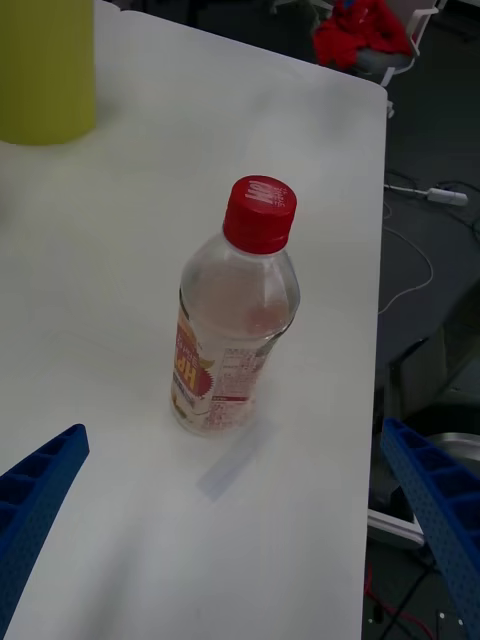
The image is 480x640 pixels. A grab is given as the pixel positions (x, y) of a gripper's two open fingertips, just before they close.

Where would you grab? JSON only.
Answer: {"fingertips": [[183, 260], [318, 250]]}

